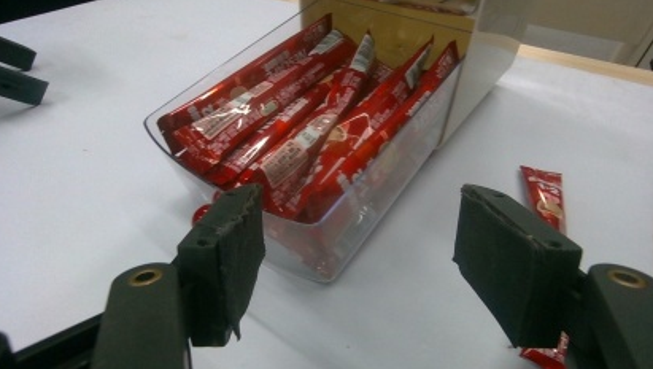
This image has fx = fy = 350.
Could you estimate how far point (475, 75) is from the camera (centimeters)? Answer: Around 22.3 centimeters.
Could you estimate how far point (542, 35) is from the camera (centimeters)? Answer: Around 162.2 centimeters.
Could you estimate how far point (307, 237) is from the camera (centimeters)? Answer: Around 14.5 centimeters.
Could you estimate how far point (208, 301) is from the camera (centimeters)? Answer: Around 7.0 centimeters.
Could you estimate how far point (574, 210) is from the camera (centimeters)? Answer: Around 21.9 centimeters.
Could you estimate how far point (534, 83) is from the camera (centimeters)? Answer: Around 33.5 centimeters.
